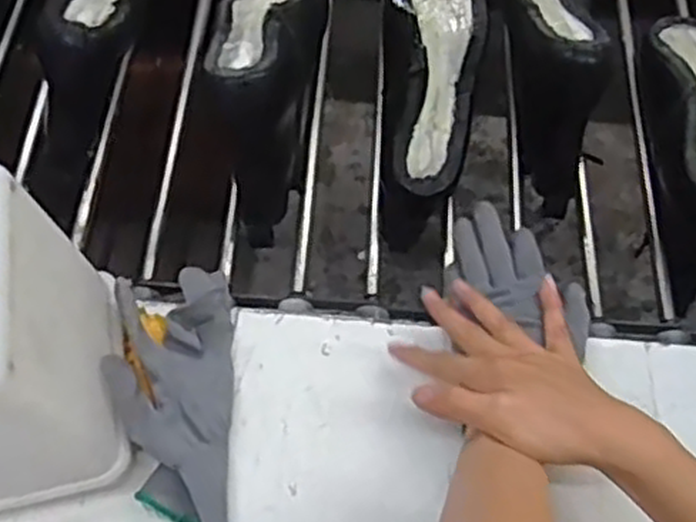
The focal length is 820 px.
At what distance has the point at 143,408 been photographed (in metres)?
0.51

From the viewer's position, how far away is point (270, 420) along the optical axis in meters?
0.55

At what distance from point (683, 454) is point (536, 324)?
0.447 ft

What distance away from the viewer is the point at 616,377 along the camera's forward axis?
54.9cm

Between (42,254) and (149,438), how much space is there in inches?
5.02

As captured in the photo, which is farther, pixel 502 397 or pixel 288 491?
pixel 288 491

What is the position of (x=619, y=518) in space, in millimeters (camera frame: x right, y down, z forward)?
(171, 161, 497)

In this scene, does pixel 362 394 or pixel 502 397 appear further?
pixel 362 394

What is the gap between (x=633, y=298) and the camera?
2.603ft

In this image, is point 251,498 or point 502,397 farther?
point 251,498

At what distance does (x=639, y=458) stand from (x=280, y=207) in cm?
36.2

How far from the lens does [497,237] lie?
0.58 metres

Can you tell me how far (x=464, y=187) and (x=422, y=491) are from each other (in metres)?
0.43

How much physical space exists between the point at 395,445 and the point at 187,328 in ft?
0.53

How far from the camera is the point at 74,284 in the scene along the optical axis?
0.51 meters

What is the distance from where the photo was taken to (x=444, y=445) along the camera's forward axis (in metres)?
0.51

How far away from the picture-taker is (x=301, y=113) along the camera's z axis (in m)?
0.69

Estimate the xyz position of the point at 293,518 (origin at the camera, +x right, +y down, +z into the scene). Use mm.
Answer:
(-32, 160, 510)

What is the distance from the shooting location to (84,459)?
1.530 feet

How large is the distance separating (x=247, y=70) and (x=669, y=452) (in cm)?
38.3

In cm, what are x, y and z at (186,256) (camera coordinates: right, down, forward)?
(-12.2, -0.3, 63.9)
